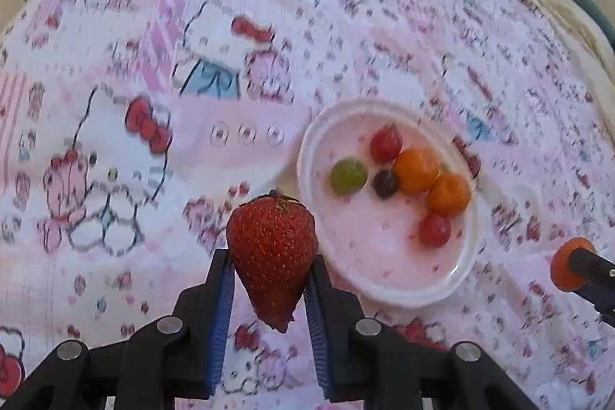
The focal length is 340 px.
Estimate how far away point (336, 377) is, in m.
0.065
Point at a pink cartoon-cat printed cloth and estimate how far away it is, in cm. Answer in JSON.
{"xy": [102, 101], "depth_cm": 23.2}
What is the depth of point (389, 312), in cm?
24.8
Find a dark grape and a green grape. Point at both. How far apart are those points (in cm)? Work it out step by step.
Dark grape: pixel (386, 183), depth: about 28.8 cm
Green grape: pixel (348, 177), depth: about 26.9 cm
Difference across the image: about 4.1 cm
Depth difference = 28.8 - 26.9 = 1.9 cm
Straight-line distance = sqrt(difference across the image^2 + depth difference^2) = sqrt(4.1^2 + 1.9^2) = 4.5 cm
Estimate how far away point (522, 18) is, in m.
0.604
